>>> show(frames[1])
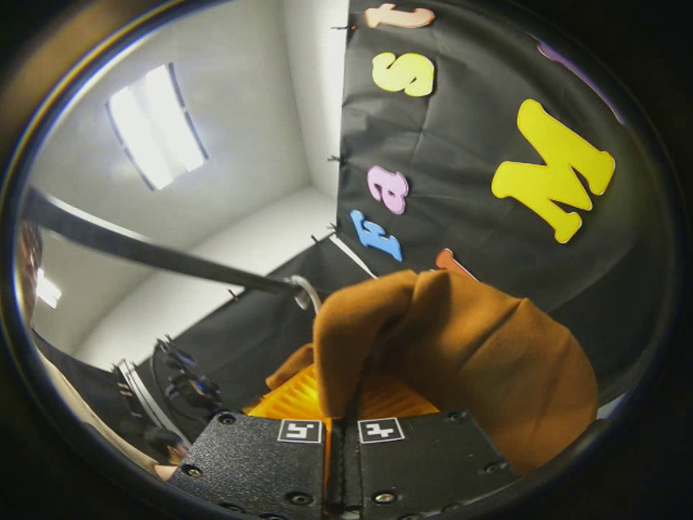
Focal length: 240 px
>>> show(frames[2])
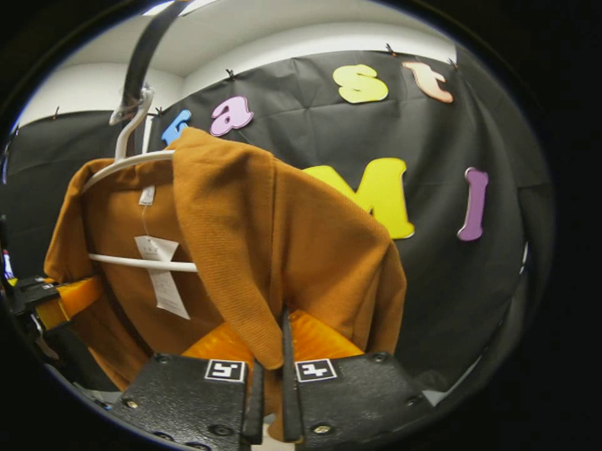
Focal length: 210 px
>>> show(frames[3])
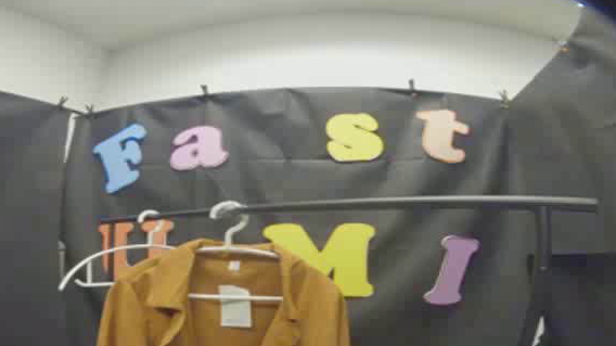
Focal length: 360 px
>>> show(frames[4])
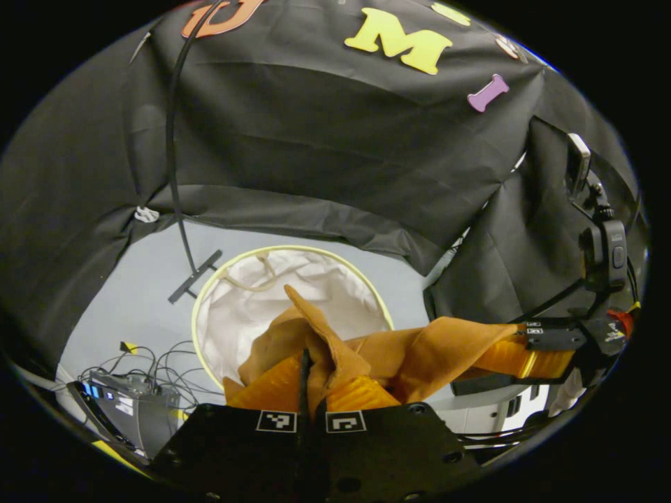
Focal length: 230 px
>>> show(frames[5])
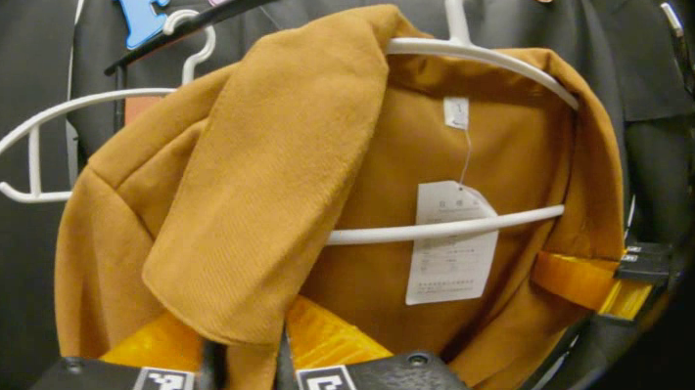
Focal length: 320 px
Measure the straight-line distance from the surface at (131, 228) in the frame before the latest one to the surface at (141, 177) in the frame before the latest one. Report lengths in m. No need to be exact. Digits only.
0.3
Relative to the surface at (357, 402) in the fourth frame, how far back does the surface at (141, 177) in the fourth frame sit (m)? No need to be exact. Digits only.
0.5
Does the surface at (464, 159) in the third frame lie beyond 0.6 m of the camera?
Yes
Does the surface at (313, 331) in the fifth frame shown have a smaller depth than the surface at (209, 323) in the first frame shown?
Yes
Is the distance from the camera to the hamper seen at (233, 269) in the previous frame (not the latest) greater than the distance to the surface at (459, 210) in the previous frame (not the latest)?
No
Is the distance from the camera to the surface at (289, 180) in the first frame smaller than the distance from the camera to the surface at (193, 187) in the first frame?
No
